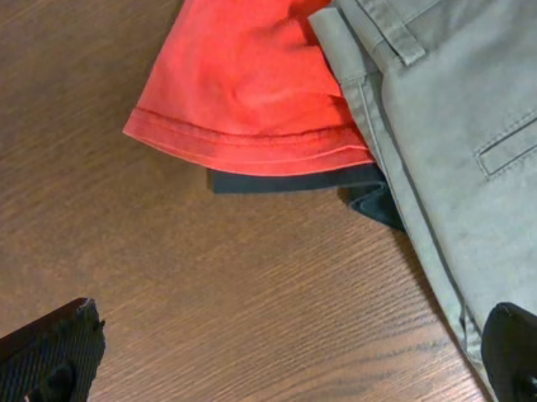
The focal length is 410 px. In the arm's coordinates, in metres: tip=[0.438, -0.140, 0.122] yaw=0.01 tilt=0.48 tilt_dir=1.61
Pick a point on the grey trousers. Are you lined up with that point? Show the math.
Grey trousers: at (514, 52)
Spot straight below the gripper: (297, 247)
Gap right in the picture ≈ 0.099 m
Gap up in the picture ≈ 0.094 m
Picture right, in the arm's axes = (cos(yaw), sin(yaw)) = (cos(0.01), sin(0.01)) = (1.000, 0.010)
Picture up, in the arm's axes = (-sin(yaw), cos(yaw)) = (-0.010, 1.000)
Move = gap right × picture right + gap up × picture up = 0.099 × (1.000, 0.010) + 0.094 × (-0.010, 1.000) = (0.098, 0.095) m
Target = tip + move = (0.438, -0.140) + (0.098, 0.095) = (0.536, -0.045) m
Distance to move = √(0.098² + 0.095²) = 0.136 m
Lined up (within 0.02 m)? 0.136 ≥ 0.02, so no
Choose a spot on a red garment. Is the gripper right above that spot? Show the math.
Red garment: at (243, 110)
Spot straight below the gripper: (297, 247)
Gap right in the picture ≈ -0.029 m
Gap up in the picture ≈ 0.073 m
Picture right, in the arm's axes = (cos(yaw), sin(yaw)) = (cos(0.01), sin(0.01)) = (1.000, 0.010)
Picture up, in the arm's axes = (-sin(yaw), cos(yaw)) = (-0.010, 1.000)
Move = gap right × picture right + gap up × picture up = -0.029 × (1.000, 0.010) + 0.073 × (-0.010, 1.000) = (-0.030, 0.073) m
Target = tip + move = (0.438, -0.140) + (-0.030, 0.073) = (0.408, -0.067) m
Distance to move = √((-0.030)² + 0.073²) = 0.079 m
Lined up (within 0.02 m)? 0.079 ≥ 0.02, so no
